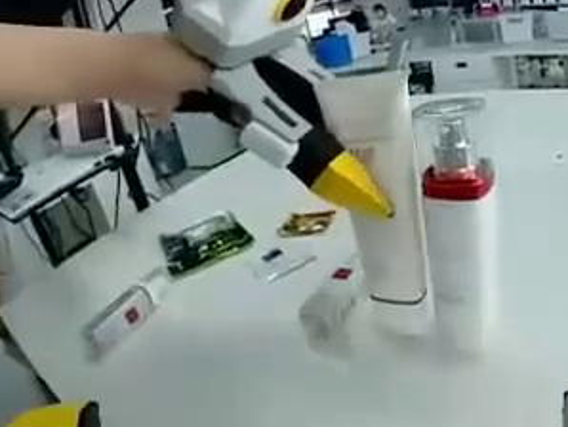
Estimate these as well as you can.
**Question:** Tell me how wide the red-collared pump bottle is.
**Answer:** about 41 mm

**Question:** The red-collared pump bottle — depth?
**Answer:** about 209 mm

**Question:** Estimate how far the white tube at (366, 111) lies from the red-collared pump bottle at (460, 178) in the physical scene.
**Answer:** about 68 mm

